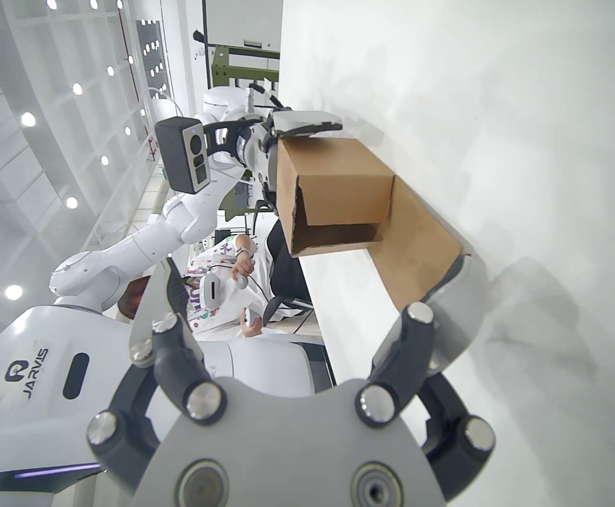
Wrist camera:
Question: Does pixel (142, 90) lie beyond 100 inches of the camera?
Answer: Yes

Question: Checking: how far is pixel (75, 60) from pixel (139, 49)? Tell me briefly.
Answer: Close to 71.2 inches.

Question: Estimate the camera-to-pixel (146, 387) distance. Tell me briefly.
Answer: Pixel (146, 387) sits about 2.8 inches away.

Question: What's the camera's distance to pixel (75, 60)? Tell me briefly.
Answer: I'd estimate 159.4 inches.

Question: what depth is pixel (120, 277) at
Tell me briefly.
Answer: It's roughly 21.2 inches from the lens.

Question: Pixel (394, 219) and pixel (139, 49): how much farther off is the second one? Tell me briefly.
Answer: 202.3 inches farther.

